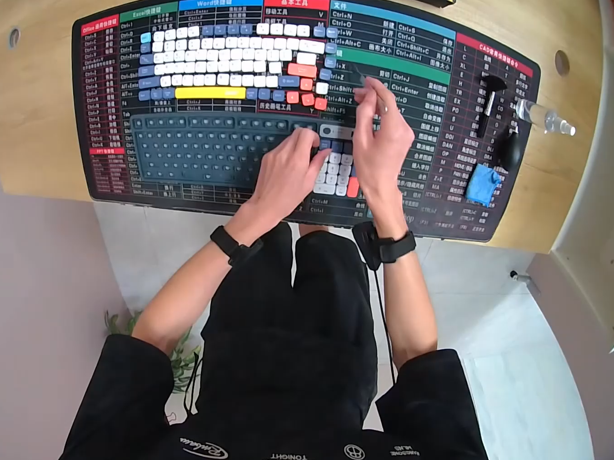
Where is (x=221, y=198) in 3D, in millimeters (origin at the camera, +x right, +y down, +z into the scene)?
(-154, -58, 483)

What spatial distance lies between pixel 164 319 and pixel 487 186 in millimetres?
582

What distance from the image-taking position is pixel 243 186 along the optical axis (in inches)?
18.28

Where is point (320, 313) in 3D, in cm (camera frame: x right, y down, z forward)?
(2.8, 16.5, 53.2)

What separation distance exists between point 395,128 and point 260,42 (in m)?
0.231

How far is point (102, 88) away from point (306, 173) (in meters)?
0.406

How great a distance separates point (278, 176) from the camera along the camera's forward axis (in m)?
0.365

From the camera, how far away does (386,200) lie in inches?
13.36

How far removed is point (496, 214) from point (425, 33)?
0.376 meters

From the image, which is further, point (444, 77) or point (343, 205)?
point (343, 205)

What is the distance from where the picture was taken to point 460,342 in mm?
1853

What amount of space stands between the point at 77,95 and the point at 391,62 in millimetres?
565

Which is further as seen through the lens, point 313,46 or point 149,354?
point 313,46

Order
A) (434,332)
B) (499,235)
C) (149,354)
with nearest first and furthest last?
(149,354), (434,332), (499,235)

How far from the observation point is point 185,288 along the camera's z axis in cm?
33.6

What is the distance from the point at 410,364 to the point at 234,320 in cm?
32.7

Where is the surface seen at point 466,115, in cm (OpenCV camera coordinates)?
(27.7, -19.1, 39.0)

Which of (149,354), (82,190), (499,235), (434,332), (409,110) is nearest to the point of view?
(149,354)

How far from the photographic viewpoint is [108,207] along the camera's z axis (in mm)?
1382

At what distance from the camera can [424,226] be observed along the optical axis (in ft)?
1.672

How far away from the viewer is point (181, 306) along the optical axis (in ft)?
1.078

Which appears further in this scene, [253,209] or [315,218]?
[315,218]

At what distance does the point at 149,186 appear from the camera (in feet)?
1.530
